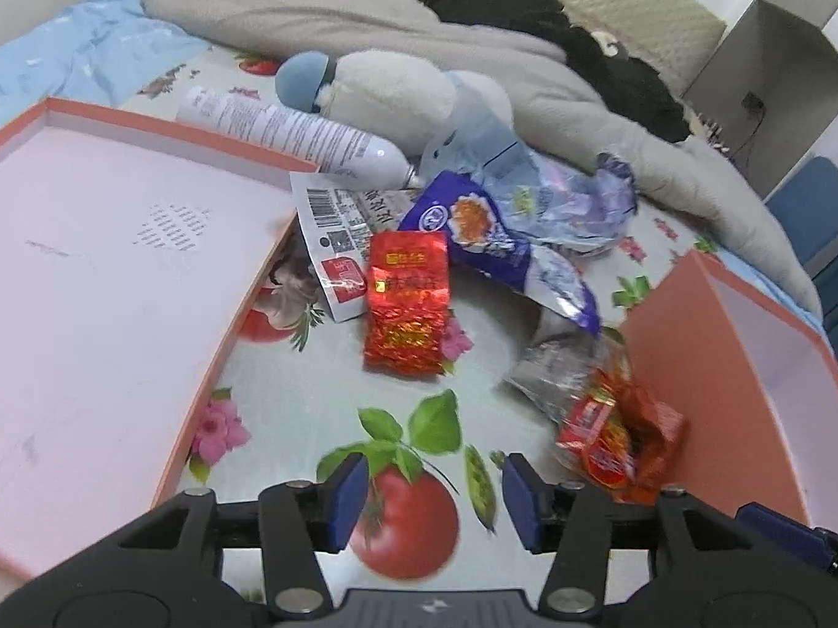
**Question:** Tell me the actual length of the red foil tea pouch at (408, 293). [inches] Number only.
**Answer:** 4.0

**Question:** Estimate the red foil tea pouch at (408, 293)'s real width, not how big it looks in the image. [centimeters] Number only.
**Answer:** 5.6

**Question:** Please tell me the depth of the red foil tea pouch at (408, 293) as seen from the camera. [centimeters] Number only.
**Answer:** 31.2

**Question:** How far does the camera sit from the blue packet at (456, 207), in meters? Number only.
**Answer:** 0.351

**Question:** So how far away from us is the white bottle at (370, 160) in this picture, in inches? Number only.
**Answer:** 13.9

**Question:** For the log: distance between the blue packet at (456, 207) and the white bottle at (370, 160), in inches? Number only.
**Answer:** 3.3

